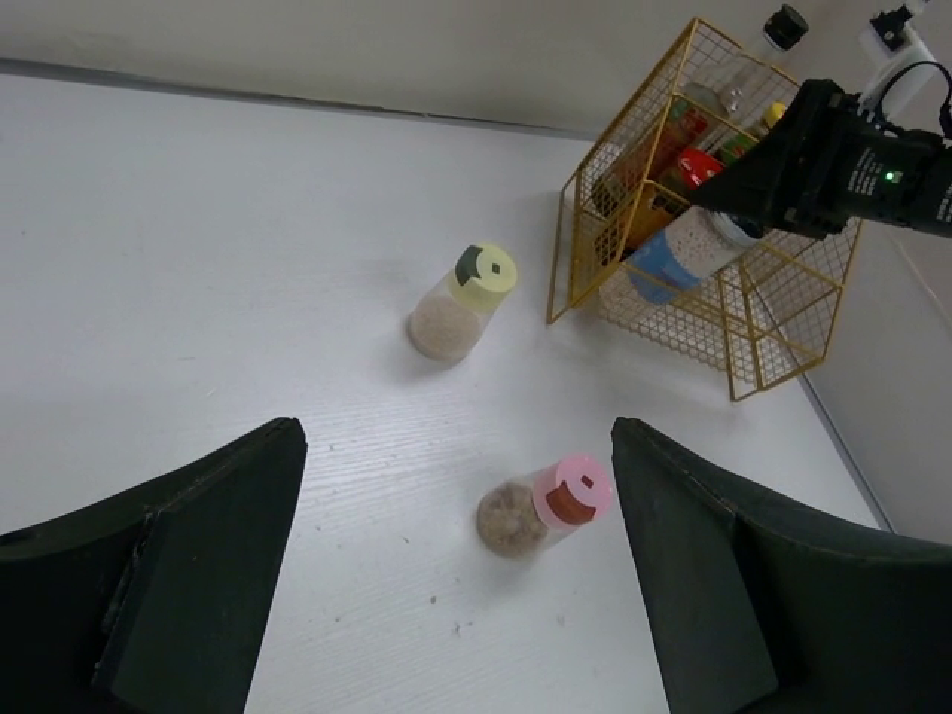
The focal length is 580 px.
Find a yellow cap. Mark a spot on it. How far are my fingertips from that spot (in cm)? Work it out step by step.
Where the fingertips would meet: pixel (457, 429), depth ≈ 14.9 cm
Yellow cap: pixel (484, 275), depth ≈ 44.3 cm
Forward = object depth − fingertip depth = 44.3 − 14.9 = 29.4 cm
Right of the fingertips ≈ 0.9 cm
Down from the fingertips ≈ -8.4 cm
Straight-line distance = √(forward² + right² + down²) = √(29.4² + 0.9² + (-8.4)²) = 30.6 cm
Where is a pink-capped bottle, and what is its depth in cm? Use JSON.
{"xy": [516, 519], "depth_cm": 46.5}
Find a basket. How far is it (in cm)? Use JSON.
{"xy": [765, 298], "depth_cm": 79.1}
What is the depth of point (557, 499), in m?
0.390
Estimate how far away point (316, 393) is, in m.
0.455
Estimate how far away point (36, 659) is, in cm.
6.0
